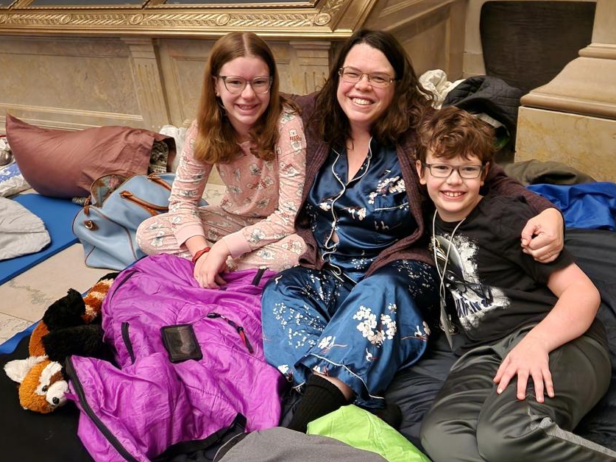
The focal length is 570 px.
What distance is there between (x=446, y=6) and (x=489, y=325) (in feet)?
10.5

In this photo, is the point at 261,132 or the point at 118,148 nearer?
the point at 261,132

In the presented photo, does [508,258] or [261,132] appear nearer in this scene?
[508,258]

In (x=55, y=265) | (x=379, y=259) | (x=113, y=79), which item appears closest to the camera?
(x=379, y=259)

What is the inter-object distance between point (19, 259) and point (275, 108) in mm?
1738

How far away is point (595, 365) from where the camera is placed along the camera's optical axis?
143 centimetres

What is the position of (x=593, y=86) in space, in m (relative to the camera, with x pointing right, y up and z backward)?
(1.27, 0.64, -2.49)

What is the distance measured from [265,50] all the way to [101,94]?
7.87ft

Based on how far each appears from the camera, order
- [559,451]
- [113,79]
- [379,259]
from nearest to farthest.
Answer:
1. [559,451]
2. [379,259]
3. [113,79]

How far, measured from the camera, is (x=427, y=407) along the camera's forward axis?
64.6 inches

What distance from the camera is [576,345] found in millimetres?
1435

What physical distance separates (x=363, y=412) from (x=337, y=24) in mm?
2091

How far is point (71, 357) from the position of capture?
168cm

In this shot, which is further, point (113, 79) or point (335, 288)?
point (113, 79)

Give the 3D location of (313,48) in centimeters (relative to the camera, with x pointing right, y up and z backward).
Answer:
(3, 95, -298)

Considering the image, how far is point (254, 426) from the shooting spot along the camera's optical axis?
5.37ft

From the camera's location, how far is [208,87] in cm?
204

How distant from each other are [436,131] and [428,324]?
0.63 meters

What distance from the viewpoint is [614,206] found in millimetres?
2349

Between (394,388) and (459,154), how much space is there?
0.72 m

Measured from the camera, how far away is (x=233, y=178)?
2.29 m

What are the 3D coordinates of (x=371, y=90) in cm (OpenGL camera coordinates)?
(20, 43, -177)

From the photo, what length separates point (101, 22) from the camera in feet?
12.0
